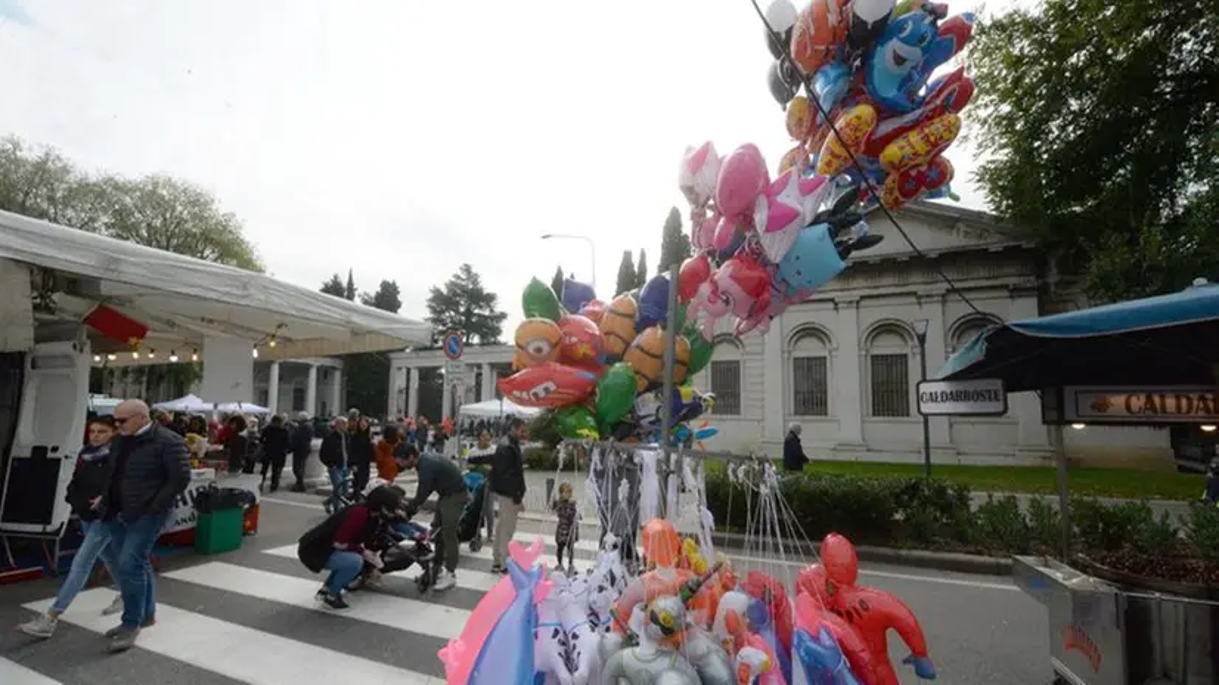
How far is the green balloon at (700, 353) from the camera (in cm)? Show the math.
Edge pixels: (693, 329), (692, 375)
Physical size ~ 31.9 cm
Apparent size = sqrt((693 - 692)**2 + (375 - 329)**2) = 46 px
Focal length ~ 610 px
Depth = focal length * physical size / apparent size = 610 * 31.9 / 46 = 423.0 cm
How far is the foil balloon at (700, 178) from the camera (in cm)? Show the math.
Edge pixels: (708, 140), (691, 205)
Physical size ~ 40.5 cm
Apparent size = sqrt((708 - 691)**2 + (205 - 140)**2) = 67 px
Depth = focal length * physical size / apparent size = 610 * 40.5 / 67 = 368.7 cm
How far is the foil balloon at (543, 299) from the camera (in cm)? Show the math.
Edge pixels: (536, 276), (536, 317)
Physical size ~ 29.0 cm
Apparent size = 317 - 276 = 41 px
Depth = focal length * physical size / apparent size = 610 * 29.0 / 41 = 431.5 cm
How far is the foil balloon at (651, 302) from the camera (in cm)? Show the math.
Edge pixels: (654, 276), (653, 326)
Physical size ~ 34.0 cm
Apparent size = sqrt((654 - 653)**2 + (326 - 276)**2) = 50 px
Depth = focal length * physical size / apparent size = 610 * 34.0 / 50 = 414.8 cm
